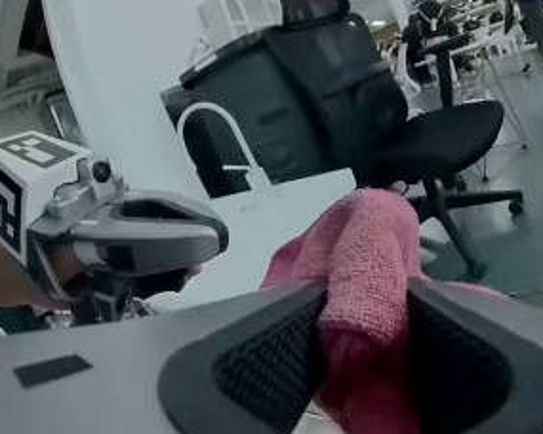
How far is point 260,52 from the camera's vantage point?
980 millimetres

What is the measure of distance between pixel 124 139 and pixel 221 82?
428 mm

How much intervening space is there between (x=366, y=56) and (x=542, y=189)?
954mm

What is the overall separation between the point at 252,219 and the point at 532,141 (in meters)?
1.54

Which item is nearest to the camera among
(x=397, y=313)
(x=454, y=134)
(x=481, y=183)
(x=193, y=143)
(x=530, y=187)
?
(x=397, y=313)

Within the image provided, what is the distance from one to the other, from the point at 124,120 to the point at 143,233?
100.3 centimetres

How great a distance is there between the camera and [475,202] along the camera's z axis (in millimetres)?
902

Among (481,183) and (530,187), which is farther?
(481,183)

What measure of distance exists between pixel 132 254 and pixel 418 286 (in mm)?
175

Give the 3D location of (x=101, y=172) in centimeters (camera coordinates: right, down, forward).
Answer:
(-14.2, -3.0, 23.9)

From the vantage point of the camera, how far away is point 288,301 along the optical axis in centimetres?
9.9

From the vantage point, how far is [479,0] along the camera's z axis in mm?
3418

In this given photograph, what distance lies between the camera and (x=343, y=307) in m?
0.10

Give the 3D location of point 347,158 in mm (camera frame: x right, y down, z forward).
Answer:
(267, -203, 996)

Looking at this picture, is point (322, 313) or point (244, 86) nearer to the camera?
point (322, 313)

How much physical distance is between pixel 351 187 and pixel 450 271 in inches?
19.11

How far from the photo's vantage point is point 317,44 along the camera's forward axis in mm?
951

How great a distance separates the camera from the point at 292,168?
1.15 metres

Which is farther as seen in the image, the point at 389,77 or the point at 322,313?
the point at 389,77

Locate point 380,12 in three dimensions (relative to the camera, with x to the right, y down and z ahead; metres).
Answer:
(2.011, -4.165, 4.611)

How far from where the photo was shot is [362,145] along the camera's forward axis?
1.02 metres

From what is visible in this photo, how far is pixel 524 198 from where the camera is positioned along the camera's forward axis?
2.870ft

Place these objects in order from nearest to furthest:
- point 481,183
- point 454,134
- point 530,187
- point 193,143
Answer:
point 454,134
point 530,187
point 481,183
point 193,143
